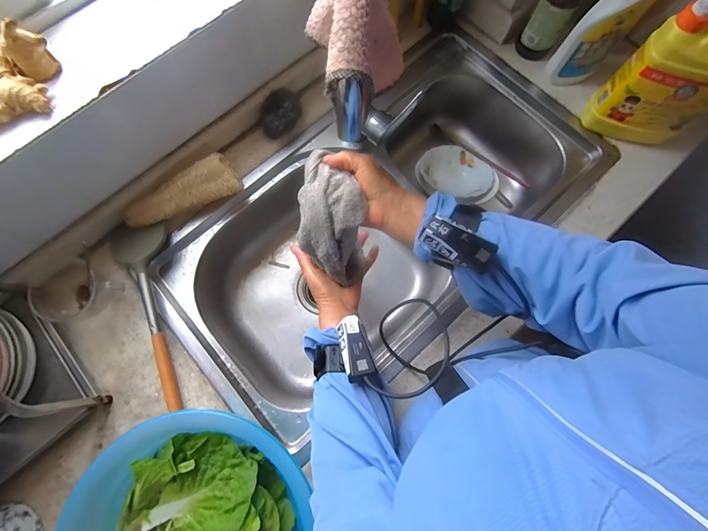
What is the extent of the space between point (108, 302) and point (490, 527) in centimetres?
58.8

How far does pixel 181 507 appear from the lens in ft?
1.46

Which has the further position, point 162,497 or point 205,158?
point 205,158

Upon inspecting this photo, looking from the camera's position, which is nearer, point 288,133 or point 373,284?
point 288,133

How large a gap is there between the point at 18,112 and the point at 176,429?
42.6 centimetres

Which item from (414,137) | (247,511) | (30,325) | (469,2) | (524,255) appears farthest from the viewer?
(414,137)

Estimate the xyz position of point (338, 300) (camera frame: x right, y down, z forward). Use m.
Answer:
(-0.023, 0.046, 0.490)

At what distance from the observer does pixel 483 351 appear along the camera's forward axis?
44.3 centimetres

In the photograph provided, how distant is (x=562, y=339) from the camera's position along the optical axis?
366 mm

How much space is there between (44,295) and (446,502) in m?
0.65

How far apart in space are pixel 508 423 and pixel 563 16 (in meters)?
0.69

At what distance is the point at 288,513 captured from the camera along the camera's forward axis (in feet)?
1.50

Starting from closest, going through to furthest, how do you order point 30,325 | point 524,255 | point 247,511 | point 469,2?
point 524,255
point 247,511
point 30,325
point 469,2

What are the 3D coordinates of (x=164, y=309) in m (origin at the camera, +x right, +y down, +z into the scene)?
(-0.305, 0.070, 0.558)

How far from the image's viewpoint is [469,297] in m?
0.40

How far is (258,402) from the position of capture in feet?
1.79

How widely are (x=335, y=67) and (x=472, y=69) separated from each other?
544mm

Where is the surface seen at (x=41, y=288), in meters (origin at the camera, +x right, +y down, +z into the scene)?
(-0.507, 0.036, 0.547)

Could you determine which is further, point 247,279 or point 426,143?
point 426,143

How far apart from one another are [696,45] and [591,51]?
16.1 centimetres

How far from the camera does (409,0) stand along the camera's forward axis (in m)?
0.67

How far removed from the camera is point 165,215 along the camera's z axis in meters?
0.56

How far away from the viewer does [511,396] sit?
0.26 meters
